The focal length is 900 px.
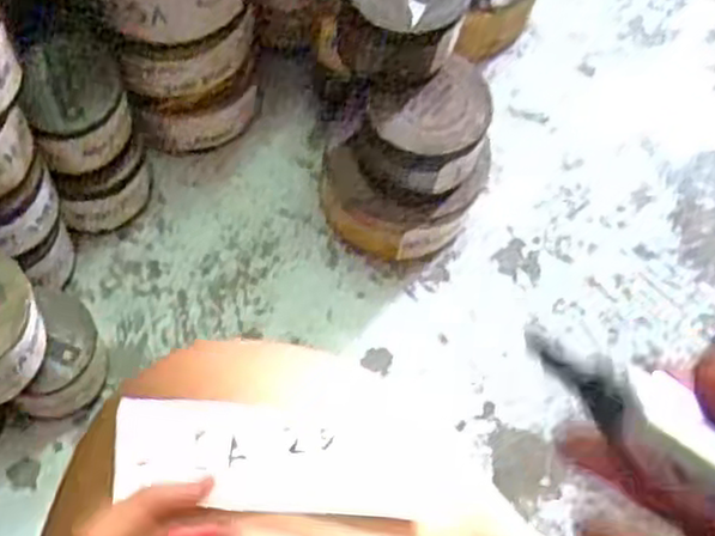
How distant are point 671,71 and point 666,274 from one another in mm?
160

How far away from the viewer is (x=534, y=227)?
0.608m

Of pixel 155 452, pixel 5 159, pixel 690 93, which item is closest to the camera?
pixel 155 452

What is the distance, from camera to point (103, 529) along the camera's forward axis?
7.81 inches

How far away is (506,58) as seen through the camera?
667 millimetres

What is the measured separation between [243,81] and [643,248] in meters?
0.277

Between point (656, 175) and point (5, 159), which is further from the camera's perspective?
point (656, 175)

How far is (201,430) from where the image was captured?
0.264 m

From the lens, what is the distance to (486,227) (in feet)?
1.982

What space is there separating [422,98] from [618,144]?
0.187 meters

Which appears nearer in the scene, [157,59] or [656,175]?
[157,59]

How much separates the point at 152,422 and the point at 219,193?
348 millimetres

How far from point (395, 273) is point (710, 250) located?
205 mm

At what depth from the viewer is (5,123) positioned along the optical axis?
43.5 centimetres

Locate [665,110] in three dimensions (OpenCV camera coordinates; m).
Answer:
(0.207, -0.106, 0.658)

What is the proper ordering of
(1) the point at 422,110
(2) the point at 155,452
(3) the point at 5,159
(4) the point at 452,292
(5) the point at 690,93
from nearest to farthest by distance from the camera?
(2) the point at 155,452 < (3) the point at 5,159 < (1) the point at 422,110 < (4) the point at 452,292 < (5) the point at 690,93

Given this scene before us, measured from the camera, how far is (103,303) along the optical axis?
21.76 inches

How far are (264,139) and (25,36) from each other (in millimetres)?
181

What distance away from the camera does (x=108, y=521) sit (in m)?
0.199

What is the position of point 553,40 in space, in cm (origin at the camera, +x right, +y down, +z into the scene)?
(13.6, -16.0, 67.6)

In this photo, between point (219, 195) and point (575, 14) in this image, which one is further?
point (575, 14)

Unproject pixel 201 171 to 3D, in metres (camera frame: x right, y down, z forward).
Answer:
(-0.103, -0.064, 0.598)

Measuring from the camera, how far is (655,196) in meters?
0.627
